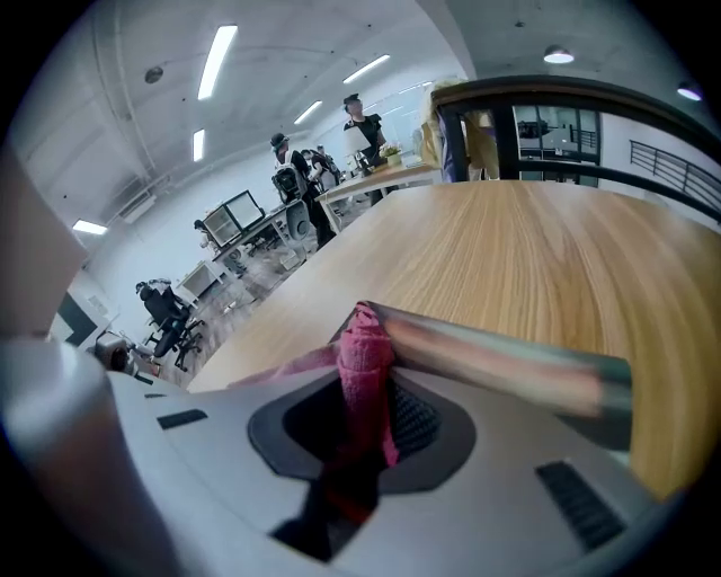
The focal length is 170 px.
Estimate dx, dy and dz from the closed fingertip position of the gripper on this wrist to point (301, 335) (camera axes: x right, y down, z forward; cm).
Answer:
(-6.6, 0.7, 6.7)

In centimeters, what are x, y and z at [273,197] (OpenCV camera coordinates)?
(-285.1, -252.0, 441.7)

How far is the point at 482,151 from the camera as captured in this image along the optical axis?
42.6cm

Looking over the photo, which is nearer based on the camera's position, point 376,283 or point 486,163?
point 376,283

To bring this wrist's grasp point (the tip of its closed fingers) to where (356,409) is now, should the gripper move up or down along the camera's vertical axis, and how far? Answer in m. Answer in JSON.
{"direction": "down", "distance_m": 0.023}

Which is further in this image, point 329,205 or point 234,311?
point 234,311

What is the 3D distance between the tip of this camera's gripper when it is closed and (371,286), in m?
0.10

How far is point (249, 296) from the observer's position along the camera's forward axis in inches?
87.50

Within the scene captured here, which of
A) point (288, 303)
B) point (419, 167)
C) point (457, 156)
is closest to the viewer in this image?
point (288, 303)

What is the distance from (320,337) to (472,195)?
373mm

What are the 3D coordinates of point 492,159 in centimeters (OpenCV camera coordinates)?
(42.5, -41.2, 41.7)

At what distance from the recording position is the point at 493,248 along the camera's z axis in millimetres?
165

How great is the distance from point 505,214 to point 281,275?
260.9 centimetres

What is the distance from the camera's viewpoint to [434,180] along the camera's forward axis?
0.75 m

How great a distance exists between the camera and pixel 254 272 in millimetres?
2952

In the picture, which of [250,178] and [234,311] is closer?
[234,311]

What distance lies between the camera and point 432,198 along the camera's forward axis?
34.2cm

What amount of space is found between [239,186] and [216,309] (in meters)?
3.54

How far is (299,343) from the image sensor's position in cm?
16.6

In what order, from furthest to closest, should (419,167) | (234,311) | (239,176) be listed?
(239,176) → (234,311) → (419,167)

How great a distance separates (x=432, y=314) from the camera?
5.39 inches

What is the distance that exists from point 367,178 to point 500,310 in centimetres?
113.4

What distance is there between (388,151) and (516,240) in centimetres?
141.2

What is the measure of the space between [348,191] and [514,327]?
120.0 cm

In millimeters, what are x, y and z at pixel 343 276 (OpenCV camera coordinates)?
(-34, -6, 231)

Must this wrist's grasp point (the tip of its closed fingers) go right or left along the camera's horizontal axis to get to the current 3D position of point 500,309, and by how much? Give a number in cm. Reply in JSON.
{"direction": "right", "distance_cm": 11.4}

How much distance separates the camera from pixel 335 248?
1.027 feet
